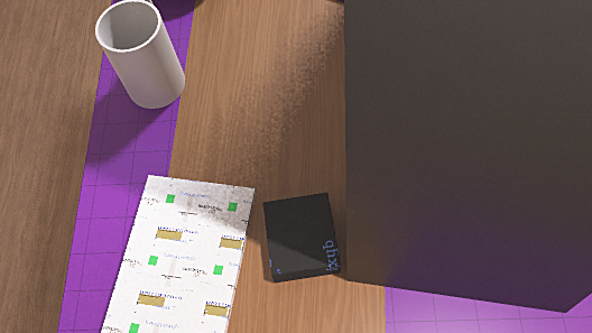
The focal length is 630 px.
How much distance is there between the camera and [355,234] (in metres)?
0.505

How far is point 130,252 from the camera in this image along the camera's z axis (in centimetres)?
64.4

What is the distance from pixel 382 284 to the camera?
616 millimetres

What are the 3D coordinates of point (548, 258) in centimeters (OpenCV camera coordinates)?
(19.2, 7.0, 47.9)

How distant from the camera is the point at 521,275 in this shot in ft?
1.719

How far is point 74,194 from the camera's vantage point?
5.608 ft

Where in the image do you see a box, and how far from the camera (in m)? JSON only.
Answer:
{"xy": [301, 238], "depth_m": 0.621}

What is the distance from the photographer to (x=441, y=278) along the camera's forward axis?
1.867 ft

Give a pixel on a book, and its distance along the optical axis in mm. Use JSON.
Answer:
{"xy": [181, 266], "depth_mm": 634}

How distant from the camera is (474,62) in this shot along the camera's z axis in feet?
0.915

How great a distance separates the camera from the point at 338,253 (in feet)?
2.005

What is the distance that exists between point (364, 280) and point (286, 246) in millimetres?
84

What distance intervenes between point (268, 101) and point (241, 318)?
0.251 meters

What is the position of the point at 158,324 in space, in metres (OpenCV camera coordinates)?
(-0.133, 0.153, 0.610)
